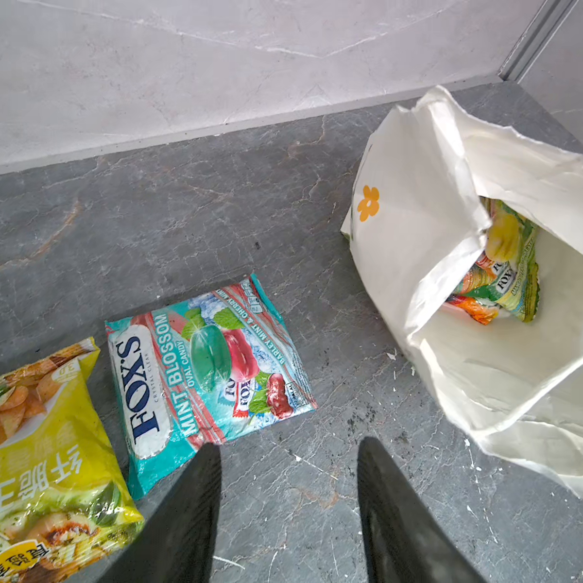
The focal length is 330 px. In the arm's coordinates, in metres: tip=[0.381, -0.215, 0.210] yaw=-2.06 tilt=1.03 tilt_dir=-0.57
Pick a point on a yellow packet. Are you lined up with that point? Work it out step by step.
Yellow packet: at (10, 454)
Where the gripper would land if lowered vertically: (256, 484)
Offset right in the picture: about -0.157 m
Offset up in the picture: about 0.015 m
Picture right, in the arm's axes = (cos(yaw), sin(yaw)) = (cos(-2.06), sin(-2.06)) = (-0.470, -0.883)
Picture up, in the arm's axes = (-sin(yaw), cos(yaw)) = (0.883, -0.470)
Move = offset right * picture right + offset up * picture up = -0.157 * (-0.470, -0.883) + 0.015 * (0.883, -0.470) = (0.087, 0.132) m
Goal = tip + move = (0.381, -0.215) + (0.087, 0.132) = (0.468, -0.083) m
Distance to move = sqrt(0.087^2 + 0.132^2) = 0.158 m
Lined up (within 0.02 m)? 0.158 >= 0.02, so no
